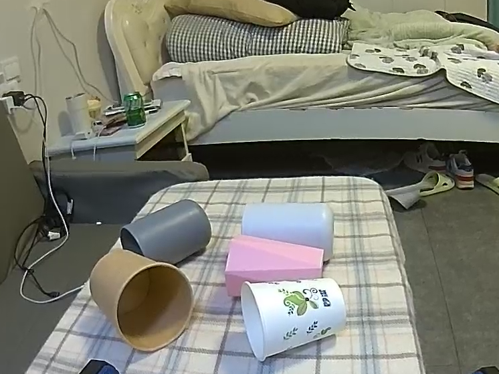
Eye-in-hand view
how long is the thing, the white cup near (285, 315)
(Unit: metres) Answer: It's 0.098 metres long.
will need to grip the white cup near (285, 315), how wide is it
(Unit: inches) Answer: Probably around 2.3 inches.
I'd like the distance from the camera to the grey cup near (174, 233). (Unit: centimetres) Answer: Roughly 48.7 centimetres.
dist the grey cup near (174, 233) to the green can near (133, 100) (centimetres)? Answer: Close to 95.4 centimetres.
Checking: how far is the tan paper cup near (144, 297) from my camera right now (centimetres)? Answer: Somewhere near 44.7 centimetres.
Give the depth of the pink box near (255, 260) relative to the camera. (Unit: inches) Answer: Somewhere near 16.4 inches.
